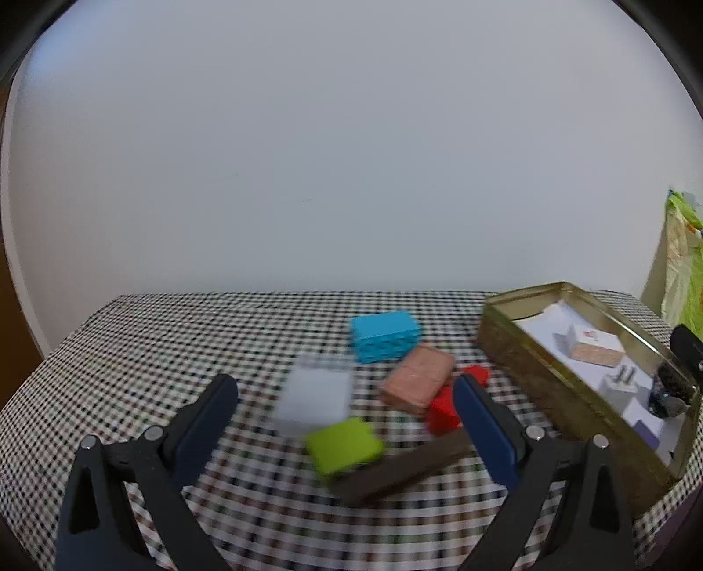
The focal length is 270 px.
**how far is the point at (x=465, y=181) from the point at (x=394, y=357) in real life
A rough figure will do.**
~26 cm

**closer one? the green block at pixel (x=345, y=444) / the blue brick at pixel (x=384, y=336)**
the green block

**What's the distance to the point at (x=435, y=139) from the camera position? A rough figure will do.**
~30 cm

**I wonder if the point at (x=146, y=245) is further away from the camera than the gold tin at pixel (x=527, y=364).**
yes

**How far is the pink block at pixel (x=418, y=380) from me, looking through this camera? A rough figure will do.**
~21 cm

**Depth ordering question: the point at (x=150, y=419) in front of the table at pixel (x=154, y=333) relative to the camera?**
yes

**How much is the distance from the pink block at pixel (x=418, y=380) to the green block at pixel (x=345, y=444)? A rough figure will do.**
~8 cm

